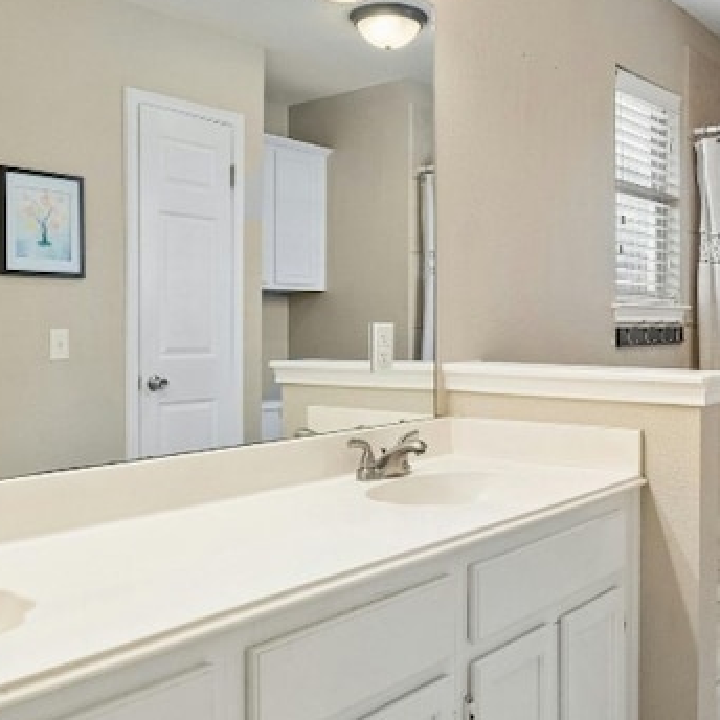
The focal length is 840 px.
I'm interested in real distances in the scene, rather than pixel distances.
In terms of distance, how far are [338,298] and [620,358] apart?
1427 millimetres

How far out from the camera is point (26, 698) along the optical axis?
89cm

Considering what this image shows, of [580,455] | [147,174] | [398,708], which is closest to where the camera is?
[398,708]

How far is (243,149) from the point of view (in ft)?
5.96

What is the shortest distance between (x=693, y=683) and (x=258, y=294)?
131cm

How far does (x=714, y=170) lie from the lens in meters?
3.35

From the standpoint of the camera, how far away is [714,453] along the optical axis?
1.88 meters

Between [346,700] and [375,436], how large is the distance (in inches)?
36.0

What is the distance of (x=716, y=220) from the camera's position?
3.37 metres

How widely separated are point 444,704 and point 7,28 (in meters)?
1.33

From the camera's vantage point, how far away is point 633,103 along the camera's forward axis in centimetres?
312

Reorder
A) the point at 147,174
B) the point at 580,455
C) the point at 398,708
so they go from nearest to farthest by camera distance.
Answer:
the point at 398,708
the point at 147,174
the point at 580,455

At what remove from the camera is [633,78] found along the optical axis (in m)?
3.06

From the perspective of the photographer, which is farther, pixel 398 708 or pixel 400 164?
pixel 400 164

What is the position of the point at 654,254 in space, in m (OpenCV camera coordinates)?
(1.22, -0.44, 3.35)

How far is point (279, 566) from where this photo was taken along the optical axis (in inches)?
49.0

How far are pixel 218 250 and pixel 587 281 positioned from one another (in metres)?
1.51

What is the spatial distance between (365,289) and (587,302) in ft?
3.50

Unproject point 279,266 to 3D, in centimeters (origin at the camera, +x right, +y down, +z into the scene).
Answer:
(-17, -21, 190)

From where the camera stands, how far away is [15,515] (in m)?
1.46

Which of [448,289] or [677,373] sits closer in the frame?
[677,373]

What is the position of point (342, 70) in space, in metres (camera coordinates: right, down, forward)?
(-0.04, -0.70, 2.02)

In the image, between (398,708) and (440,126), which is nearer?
(398,708)
